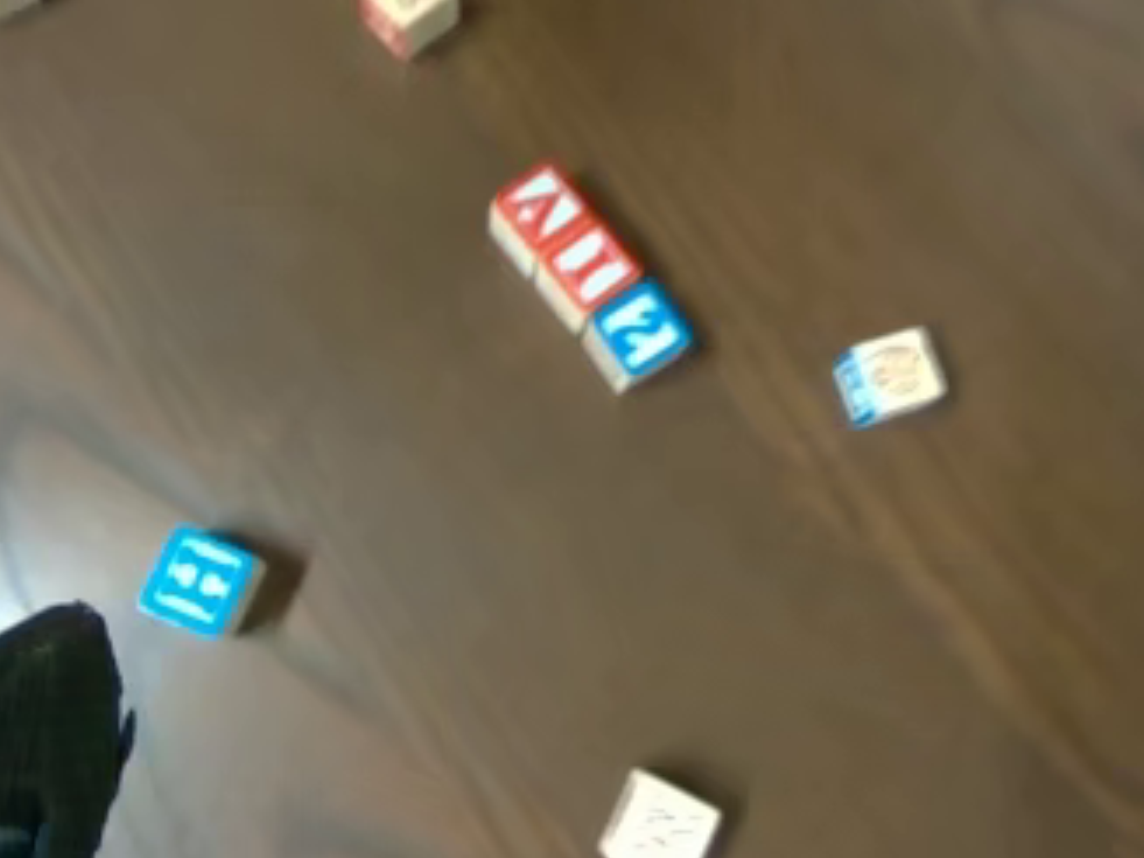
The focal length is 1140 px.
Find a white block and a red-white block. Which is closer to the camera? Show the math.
White block: pixel (659, 831), depth ≈ 39.2 cm
Red-white block: pixel (537, 211), depth ≈ 45.4 cm
Compare the depths: 39.2 < 45.4
Closer to the camera: white block
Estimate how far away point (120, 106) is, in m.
0.476
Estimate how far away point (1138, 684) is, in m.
0.462
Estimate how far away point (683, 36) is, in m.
0.526
